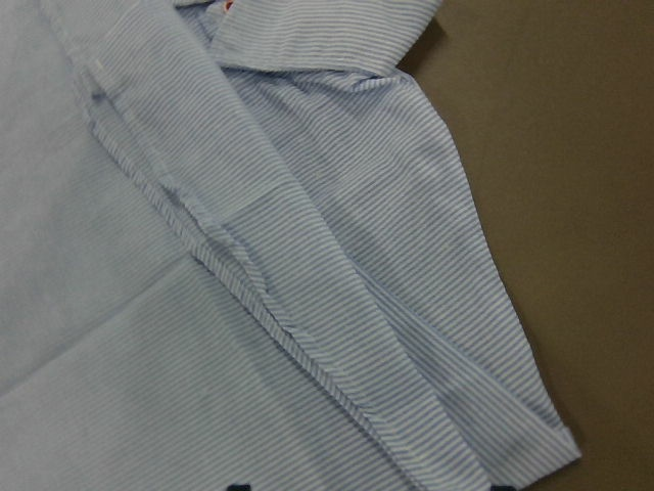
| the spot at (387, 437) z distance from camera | 0.18 m |
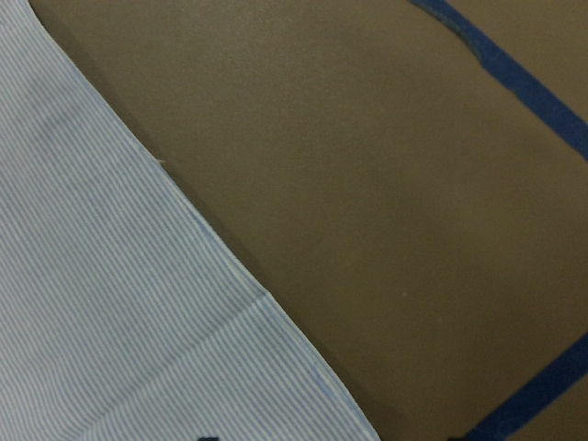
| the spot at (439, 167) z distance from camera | 0.16 m |
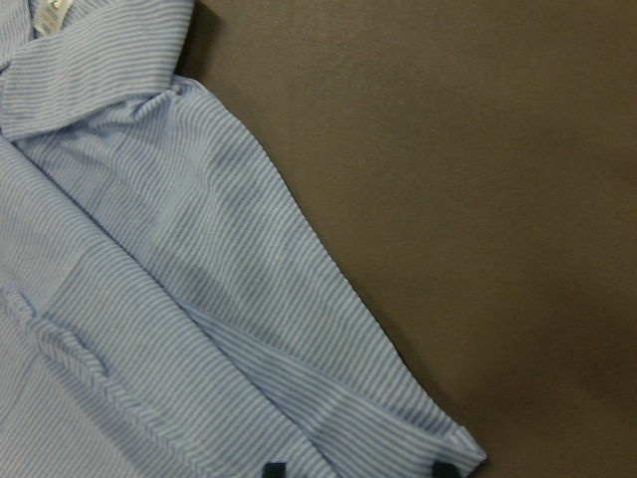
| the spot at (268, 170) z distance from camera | 0.18 m |
